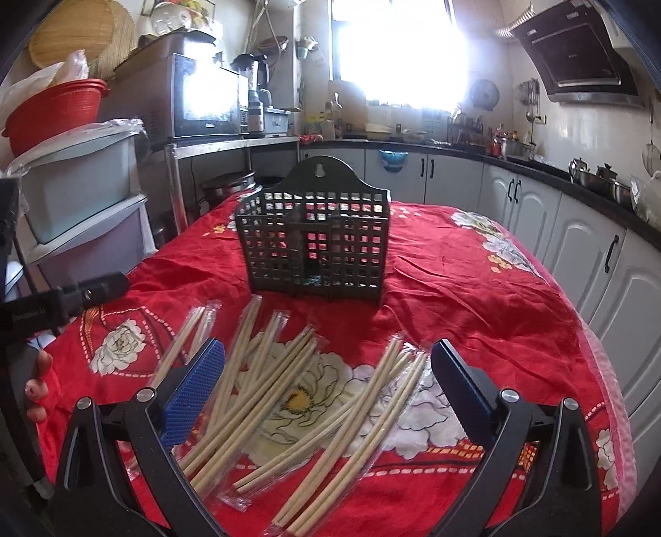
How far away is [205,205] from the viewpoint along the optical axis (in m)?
0.928

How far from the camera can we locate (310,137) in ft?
4.834

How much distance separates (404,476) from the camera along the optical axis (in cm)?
12.5

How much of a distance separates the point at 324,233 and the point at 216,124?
27.53 inches

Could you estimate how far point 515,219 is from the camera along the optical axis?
41.84 inches

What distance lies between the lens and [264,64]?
88.0cm

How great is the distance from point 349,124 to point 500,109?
139.1 cm

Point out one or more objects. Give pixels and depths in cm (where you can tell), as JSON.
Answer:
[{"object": "microwave", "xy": [203, 99], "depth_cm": 56.6}, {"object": "black perforated utensil holder", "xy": [313, 252]}, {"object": "red floral tablecloth", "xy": [454, 290], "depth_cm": 28.9}, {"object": "red basin", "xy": [53, 111]}]

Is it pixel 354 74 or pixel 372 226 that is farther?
pixel 354 74

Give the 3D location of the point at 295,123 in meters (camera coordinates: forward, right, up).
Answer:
(1.699, -0.254, 1.131)

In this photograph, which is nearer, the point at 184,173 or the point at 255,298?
the point at 255,298

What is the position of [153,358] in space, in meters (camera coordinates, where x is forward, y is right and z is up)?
(0.214, -0.188, -0.094)

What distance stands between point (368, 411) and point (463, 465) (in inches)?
3.59

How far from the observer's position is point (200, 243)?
47.1 cm

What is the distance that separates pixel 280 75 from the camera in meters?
1.474

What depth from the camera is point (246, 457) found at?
14.0cm

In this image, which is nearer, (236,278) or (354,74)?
(236,278)

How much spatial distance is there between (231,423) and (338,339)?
13.2 cm
